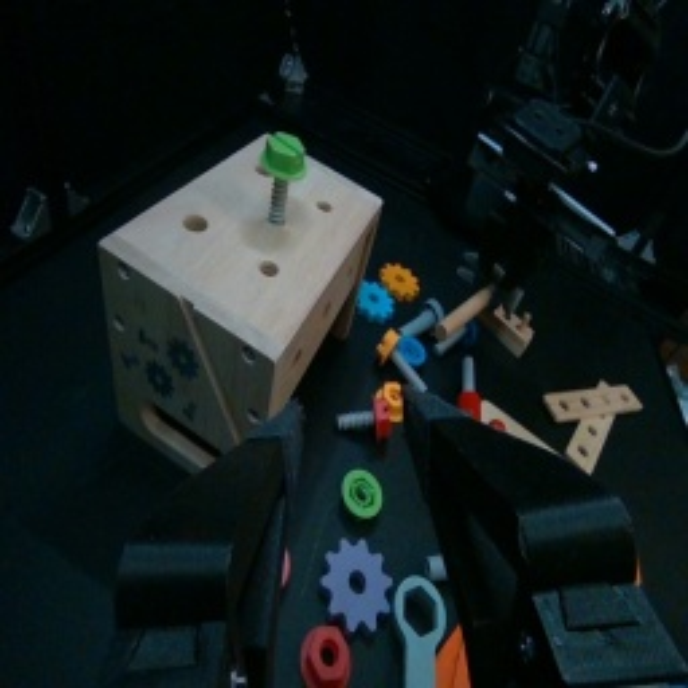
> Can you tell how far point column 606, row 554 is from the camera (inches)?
2.8 in
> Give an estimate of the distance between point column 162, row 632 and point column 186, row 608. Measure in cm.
0.5 cm
